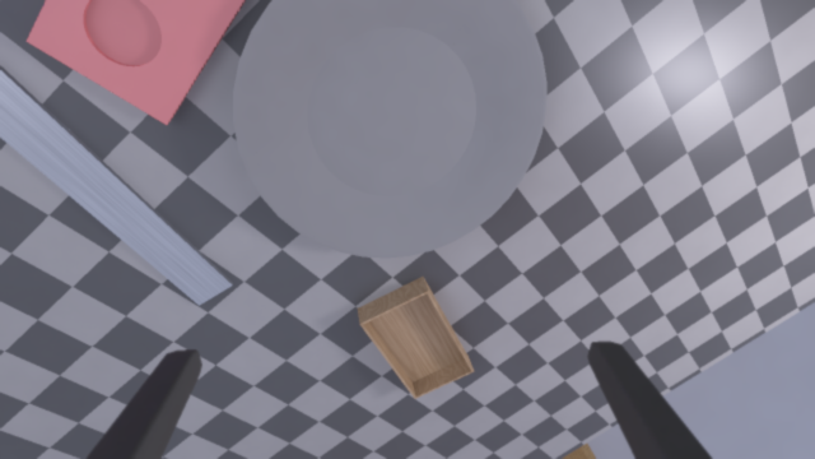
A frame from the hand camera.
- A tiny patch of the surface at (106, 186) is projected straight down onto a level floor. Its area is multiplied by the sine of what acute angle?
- 90°
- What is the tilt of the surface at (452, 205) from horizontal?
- 25°
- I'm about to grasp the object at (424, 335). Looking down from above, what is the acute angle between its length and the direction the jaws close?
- 65°
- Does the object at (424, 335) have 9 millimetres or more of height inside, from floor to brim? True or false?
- true
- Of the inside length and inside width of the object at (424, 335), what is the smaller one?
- 63 millimetres
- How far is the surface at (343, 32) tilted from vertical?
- 70°
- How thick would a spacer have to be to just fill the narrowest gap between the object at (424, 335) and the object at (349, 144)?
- 42 millimetres
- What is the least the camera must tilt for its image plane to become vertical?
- 57°
